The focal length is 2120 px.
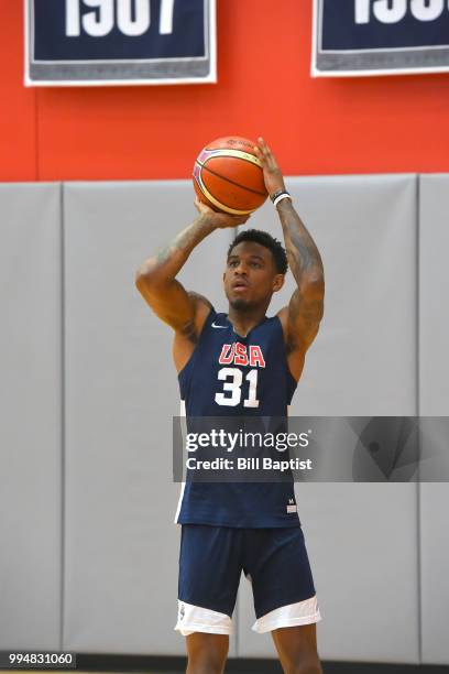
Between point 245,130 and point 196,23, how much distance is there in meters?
0.64

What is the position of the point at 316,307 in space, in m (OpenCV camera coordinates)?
(0.34, -0.11, 7.76)

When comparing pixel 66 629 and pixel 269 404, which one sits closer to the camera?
pixel 269 404

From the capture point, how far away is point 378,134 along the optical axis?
11484mm

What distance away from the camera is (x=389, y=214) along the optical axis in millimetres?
11062

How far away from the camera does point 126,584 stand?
37.2 ft

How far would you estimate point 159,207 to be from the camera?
11328 mm

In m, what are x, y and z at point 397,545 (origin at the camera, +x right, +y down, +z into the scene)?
(0.90, 1.08, 10.98)

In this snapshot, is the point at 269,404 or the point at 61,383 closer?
the point at 269,404

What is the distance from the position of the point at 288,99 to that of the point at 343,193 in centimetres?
81

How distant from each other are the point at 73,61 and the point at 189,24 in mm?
697

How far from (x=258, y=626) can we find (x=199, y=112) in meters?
4.71

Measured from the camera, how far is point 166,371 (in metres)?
11.3

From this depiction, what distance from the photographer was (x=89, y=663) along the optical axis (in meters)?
11.5

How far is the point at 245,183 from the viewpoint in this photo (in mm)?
7863

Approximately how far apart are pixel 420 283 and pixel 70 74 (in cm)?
232

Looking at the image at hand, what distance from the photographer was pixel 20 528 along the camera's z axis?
1147 centimetres

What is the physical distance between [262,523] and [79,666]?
162 inches

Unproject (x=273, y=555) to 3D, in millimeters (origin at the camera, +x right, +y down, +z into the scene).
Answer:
(177, 788, 7648)

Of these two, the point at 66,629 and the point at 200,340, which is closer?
the point at 200,340

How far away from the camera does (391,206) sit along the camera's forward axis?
11.0 metres
